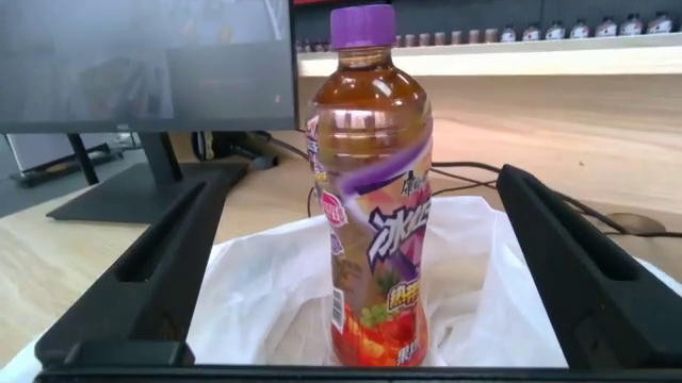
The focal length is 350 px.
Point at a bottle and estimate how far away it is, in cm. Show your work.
Pixel: (375, 192)
Opposite edges: (315, 185), (429, 185)
Apparent span = 429 - 315 = 114 px
True span: about 5.8 cm
Depth = focal length * true span / apparent span = 350 * 5.8 / 114 = 17.8 cm
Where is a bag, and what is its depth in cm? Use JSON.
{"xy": [266, 298], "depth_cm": 25.5}
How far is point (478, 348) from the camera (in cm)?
19.7
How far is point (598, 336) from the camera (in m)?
0.072
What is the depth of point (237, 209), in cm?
47.7
